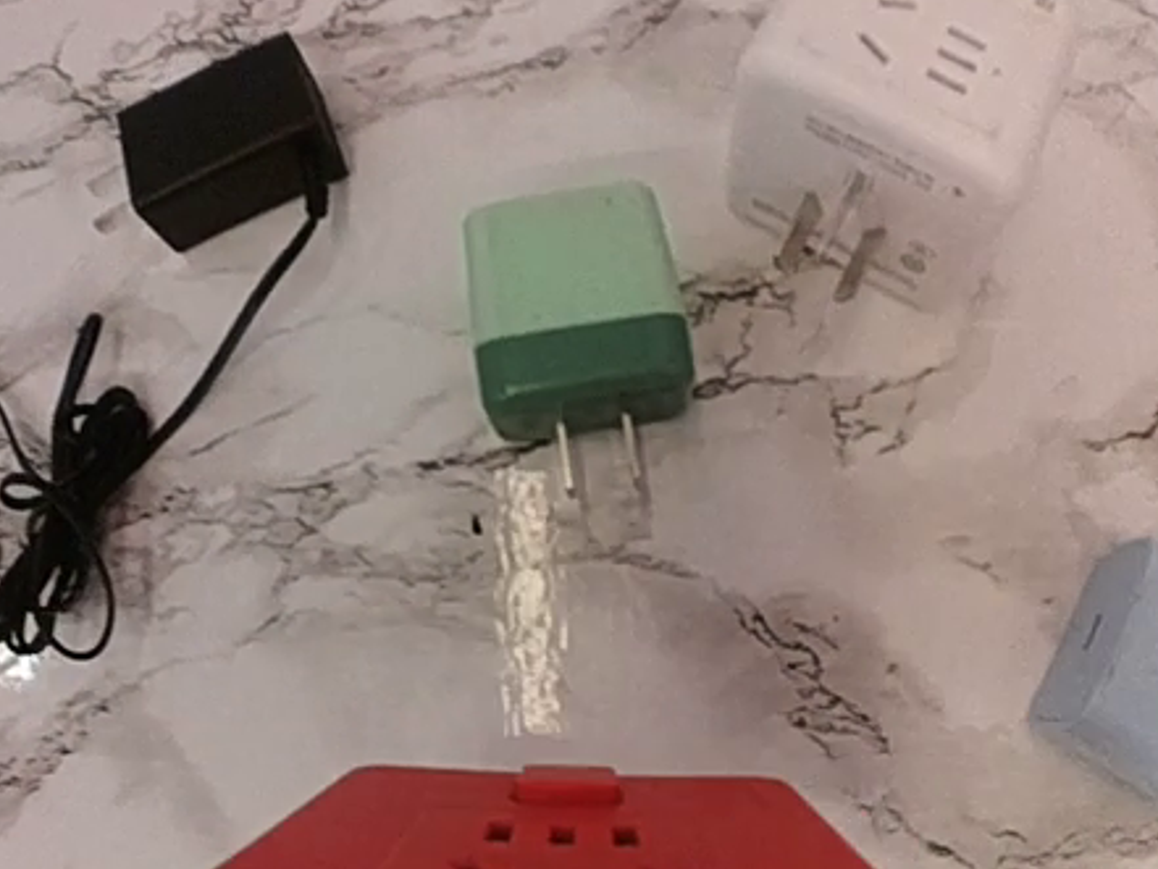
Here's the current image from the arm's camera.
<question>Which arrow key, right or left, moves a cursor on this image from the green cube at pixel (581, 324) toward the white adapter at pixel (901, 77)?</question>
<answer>right</answer>
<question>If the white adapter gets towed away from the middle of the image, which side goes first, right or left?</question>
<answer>right</answer>
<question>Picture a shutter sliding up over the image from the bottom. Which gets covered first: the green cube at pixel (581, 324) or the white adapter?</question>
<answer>the green cube</answer>
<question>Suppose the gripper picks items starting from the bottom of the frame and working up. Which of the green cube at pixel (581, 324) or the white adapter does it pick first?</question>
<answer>the green cube</answer>
